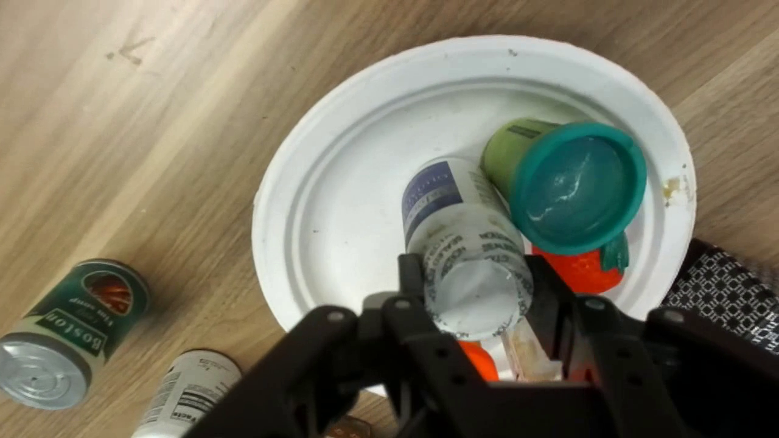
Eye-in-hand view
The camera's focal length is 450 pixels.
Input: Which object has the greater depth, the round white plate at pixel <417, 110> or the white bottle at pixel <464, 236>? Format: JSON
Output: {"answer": "round white plate"}
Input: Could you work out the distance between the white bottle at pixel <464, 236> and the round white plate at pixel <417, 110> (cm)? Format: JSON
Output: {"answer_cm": 7.6}
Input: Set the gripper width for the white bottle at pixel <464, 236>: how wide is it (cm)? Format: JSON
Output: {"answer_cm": 3.6}
